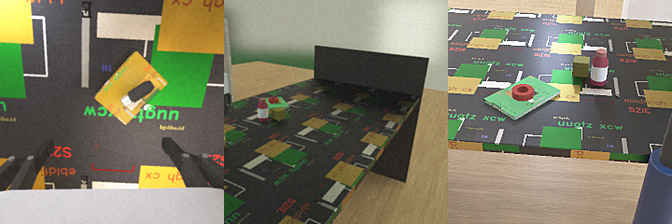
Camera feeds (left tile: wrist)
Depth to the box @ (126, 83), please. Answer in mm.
232 mm

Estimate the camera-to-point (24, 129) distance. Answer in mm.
286 mm

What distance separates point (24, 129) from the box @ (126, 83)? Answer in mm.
198 mm

